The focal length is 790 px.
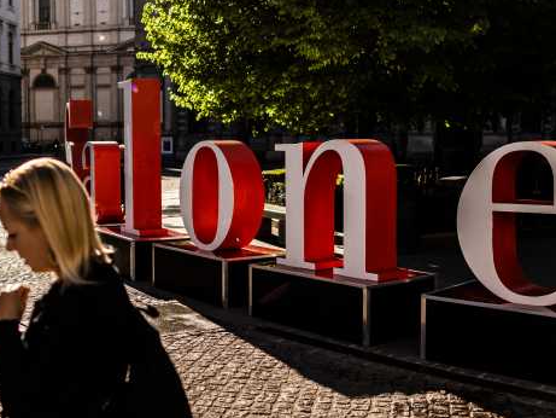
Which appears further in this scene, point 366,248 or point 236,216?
point 236,216

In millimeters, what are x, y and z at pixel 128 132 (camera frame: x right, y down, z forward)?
(-1985, -1016, 10281)

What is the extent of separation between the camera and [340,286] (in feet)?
24.2

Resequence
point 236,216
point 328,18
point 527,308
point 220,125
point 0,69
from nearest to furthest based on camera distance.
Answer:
point 527,308 < point 236,216 < point 328,18 < point 220,125 < point 0,69

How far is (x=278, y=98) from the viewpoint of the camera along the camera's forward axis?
15.2 m

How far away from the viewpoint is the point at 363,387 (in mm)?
6145

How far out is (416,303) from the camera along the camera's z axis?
7699 millimetres

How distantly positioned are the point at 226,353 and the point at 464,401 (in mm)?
2062

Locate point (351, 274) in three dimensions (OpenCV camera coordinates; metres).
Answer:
(0.68, 0.62, 7.56)

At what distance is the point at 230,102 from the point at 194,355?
989 centimetres

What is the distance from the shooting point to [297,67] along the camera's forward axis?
14211 mm

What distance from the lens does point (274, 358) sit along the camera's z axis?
6.83m

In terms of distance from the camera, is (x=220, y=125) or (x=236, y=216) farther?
(x=220, y=125)

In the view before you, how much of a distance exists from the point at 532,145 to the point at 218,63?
9.64m

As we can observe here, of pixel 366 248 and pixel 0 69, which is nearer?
pixel 366 248

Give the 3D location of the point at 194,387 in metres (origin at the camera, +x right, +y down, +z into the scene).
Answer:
(-0.63, 1.33, 5.92)

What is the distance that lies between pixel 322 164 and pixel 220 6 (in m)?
7.05

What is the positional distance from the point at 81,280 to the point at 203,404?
372 cm

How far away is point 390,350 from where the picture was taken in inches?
279

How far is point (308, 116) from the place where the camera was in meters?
15.5

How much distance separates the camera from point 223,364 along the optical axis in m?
6.56

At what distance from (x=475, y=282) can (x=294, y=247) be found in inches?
68.3

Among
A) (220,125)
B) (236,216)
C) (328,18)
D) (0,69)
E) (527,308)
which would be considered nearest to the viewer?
(527,308)
